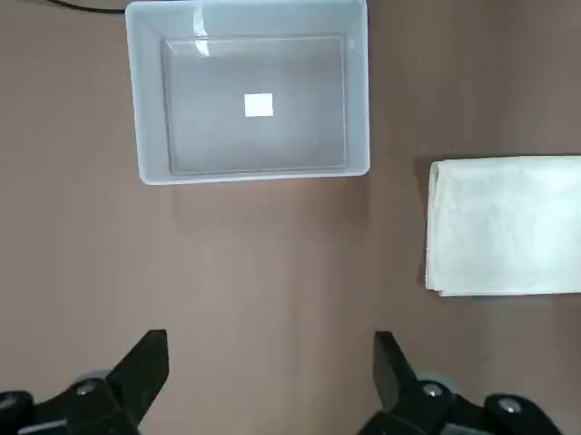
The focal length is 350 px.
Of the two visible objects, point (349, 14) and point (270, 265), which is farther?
point (270, 265)

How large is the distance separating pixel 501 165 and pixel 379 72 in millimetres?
258

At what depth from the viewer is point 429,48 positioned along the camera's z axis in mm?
576

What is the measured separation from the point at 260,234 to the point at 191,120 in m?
0.22

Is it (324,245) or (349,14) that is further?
(324,245)

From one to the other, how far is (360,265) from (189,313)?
0.31 metres

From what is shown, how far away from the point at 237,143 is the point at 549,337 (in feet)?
2.18

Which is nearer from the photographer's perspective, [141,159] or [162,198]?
[141,159]

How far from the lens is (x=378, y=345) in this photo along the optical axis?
0.14 meters

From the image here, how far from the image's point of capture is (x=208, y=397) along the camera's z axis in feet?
2.08

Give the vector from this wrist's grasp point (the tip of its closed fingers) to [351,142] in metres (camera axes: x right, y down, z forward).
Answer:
(0.105, -0.180, 0.416)

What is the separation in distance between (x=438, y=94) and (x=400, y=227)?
0.23m

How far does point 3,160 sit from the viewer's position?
57.6 centimetres

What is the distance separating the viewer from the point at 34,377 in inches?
24.49

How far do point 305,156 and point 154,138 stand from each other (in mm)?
240

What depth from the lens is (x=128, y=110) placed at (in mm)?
574

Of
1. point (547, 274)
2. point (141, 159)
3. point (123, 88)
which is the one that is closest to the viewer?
point (141, 159)

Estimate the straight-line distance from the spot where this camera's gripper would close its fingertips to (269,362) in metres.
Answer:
0.52

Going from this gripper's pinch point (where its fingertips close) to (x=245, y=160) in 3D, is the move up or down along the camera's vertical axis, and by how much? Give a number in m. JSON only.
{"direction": "up", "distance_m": 0.154}

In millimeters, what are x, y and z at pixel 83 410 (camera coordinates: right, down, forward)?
(-52, 47, 87)

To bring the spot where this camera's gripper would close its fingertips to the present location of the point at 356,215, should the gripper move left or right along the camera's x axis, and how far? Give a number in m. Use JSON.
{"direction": "right", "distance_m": 0.119}

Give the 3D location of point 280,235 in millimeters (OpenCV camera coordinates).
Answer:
(-21, 22, 606)

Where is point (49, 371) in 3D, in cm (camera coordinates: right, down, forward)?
(-43.2, 26.5, 62.1)

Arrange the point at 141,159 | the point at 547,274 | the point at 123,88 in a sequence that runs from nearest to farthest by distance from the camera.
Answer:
the point at 141,159 → the point at 123,88 → the point at 547,274

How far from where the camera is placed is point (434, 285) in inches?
24.13

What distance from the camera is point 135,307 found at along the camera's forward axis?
2.009 ft

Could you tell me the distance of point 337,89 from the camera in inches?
22.95
